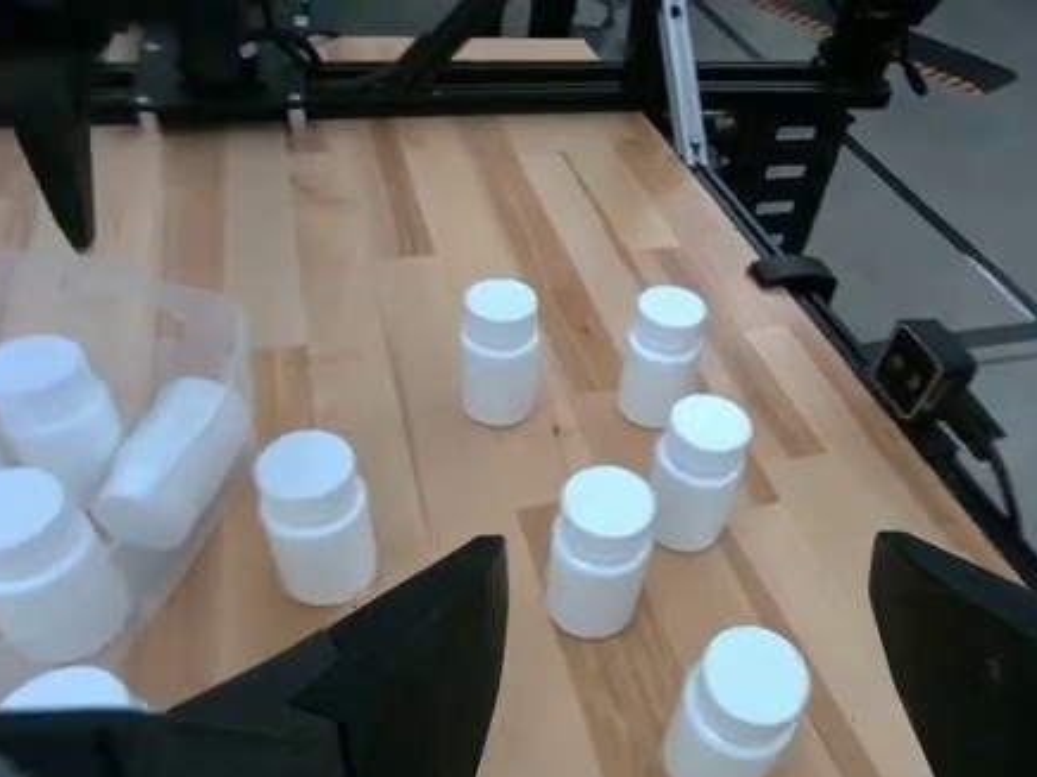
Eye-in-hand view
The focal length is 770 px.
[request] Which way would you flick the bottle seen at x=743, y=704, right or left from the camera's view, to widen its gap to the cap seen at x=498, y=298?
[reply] right
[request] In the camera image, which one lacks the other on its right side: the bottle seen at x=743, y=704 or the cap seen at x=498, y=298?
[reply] the bottle
